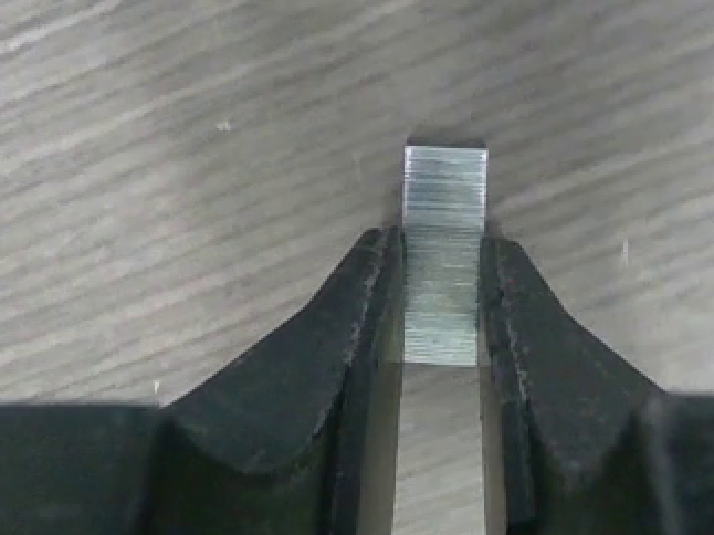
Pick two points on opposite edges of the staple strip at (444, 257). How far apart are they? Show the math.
Actual size ≈ 3.5 cm
Opposite edges: (444, 147), (444, 365)
Size in the image = 365 − 147 = 218 px
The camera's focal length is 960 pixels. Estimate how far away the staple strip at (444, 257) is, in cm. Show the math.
Depth = focal length × actual size ÷ size in the image = 960 × 3.5 ÷ 218 = 15.4 cm
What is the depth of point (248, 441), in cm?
7.2
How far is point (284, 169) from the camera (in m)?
0.15
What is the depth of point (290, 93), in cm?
14.7
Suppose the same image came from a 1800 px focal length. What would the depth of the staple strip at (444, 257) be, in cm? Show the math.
Depth = focal length × actual size ÷ size in the image = 1800 × 3.5 ÷ 218 = 28.9 cm
